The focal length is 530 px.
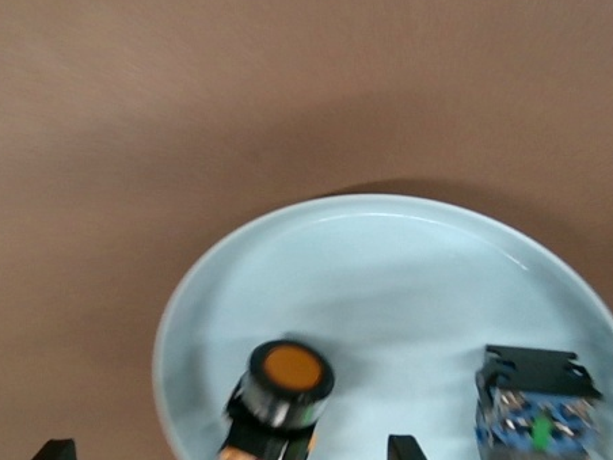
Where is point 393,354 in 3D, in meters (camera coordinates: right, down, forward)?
(0.035, 0.051, 0.214)

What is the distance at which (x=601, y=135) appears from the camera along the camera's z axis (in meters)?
0.175

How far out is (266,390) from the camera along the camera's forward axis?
0.640ft

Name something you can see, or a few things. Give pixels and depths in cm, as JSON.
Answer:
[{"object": "blue plate", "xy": [402, 262], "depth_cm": 19.9}]

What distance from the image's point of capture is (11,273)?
240 mm

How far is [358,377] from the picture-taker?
0.724ft

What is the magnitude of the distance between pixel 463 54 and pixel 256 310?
123 millimetres

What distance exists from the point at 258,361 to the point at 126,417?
0.323 ft

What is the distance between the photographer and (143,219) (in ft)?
0.711

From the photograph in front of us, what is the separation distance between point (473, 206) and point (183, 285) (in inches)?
4.34

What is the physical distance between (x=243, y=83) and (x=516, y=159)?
0.098 m

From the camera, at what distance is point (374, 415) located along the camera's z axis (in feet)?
0.740

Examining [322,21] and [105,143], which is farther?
[105,143]

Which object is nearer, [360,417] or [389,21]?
[389,21]

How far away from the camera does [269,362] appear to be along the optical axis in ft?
0.670

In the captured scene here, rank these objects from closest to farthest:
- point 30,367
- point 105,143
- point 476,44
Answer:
point 476,44 → point 105,143 → point 30,367

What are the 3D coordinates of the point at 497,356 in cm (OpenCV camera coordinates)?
(7.1, 4.7, 19.9)

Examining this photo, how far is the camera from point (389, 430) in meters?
0.226
